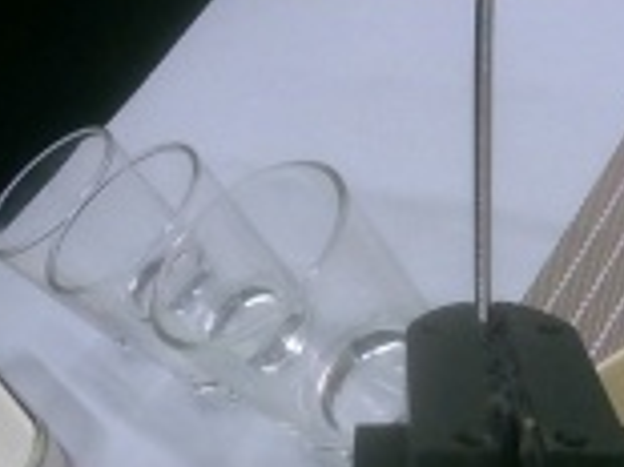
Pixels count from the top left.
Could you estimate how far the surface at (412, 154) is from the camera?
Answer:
40 cm
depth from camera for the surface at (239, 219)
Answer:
31 cm
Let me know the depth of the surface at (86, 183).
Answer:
39 cm
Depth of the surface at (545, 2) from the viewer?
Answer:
43 cm
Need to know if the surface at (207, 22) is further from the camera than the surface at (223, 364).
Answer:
yes
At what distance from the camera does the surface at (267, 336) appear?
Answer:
25 cm
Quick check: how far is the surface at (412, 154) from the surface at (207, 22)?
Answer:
30 cm
